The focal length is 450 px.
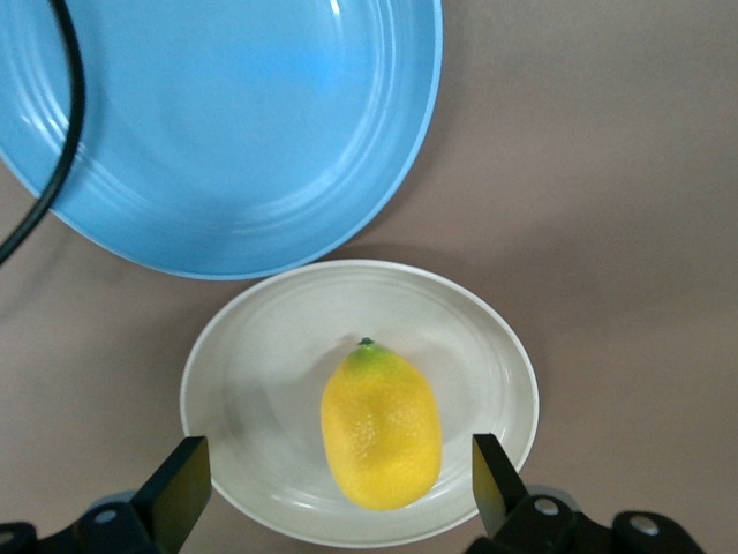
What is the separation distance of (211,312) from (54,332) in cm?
9.3

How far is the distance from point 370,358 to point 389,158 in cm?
9.5

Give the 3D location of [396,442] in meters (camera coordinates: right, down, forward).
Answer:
(0.011, 0.074, 0.202)

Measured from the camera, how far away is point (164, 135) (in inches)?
8.03

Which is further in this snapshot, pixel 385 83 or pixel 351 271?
pixel 351 271

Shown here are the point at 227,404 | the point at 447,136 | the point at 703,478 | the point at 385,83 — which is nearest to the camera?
the point at 385,83

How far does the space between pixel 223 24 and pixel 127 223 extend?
9.8 cm

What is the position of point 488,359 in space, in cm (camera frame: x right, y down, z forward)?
(6.2, 4.3, 23.9)

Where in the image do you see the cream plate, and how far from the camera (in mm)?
(253, 380), 252 mm

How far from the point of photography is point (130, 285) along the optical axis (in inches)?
9.43

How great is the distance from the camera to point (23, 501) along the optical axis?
0.986 ft

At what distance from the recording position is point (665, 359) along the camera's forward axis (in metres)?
0.254

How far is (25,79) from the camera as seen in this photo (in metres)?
0.187

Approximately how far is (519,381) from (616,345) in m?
0.063

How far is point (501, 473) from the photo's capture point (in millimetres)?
121

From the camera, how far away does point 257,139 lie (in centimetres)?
20.3

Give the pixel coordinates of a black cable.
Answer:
(75,111)

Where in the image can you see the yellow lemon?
[381,427]

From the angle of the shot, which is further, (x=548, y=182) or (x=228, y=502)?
(x=228, y=502)

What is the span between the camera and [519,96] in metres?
0.203
